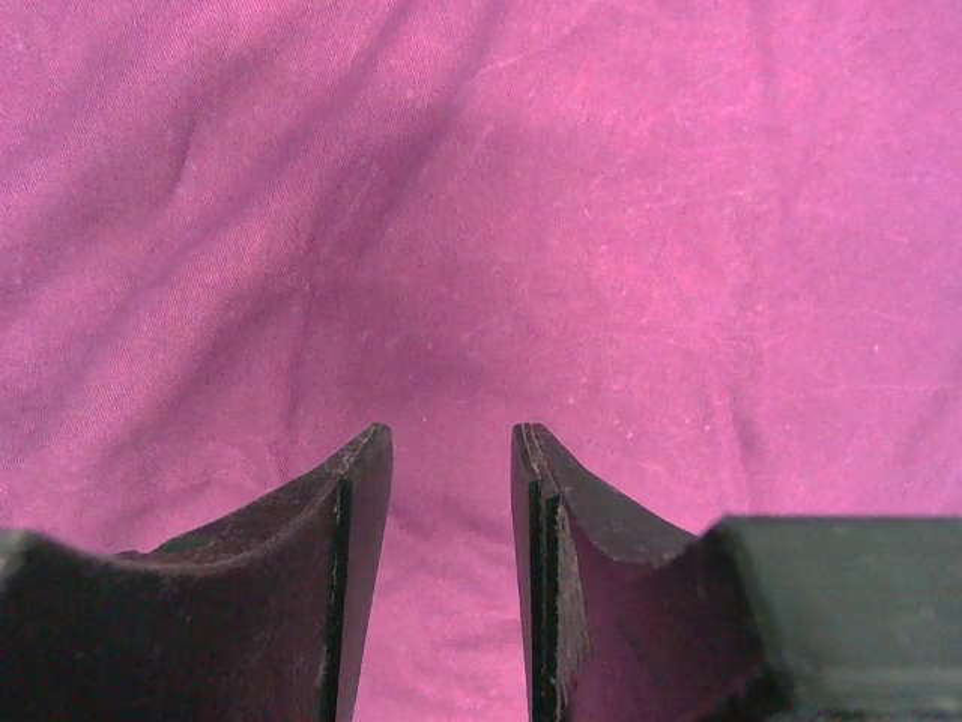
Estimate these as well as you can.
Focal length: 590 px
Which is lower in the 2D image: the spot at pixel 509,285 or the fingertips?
the fingertips
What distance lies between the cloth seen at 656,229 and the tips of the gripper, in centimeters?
9.2
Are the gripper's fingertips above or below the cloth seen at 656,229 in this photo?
below
